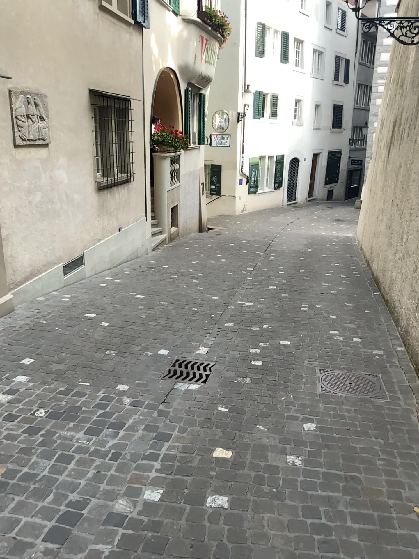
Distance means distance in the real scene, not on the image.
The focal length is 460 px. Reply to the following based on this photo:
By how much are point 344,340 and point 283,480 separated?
8.10 ft

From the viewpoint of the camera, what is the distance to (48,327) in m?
4.67

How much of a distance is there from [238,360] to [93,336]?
1440 millimetres

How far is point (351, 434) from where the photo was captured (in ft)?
9.69

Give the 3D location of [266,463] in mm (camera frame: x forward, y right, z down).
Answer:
(2607, 323, 1063)

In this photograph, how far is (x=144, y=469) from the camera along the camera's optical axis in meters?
2.52

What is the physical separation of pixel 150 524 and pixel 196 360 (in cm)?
206

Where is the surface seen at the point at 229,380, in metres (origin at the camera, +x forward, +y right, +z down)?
(3.74, 0.17, 0.86)

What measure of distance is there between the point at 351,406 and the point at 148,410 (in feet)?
4.77

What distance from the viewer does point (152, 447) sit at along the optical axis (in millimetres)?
2732

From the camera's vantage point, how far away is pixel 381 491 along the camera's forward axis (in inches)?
93.7

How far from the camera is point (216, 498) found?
7.54ft

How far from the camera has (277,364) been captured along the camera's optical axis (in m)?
4.08

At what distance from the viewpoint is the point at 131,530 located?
2.06 m

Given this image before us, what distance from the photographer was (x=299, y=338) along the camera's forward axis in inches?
185

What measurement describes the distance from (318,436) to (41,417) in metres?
1.77

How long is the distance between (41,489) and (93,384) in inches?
48.7

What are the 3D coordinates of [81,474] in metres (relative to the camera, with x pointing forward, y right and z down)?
(2.44, -0.67, 1.05)
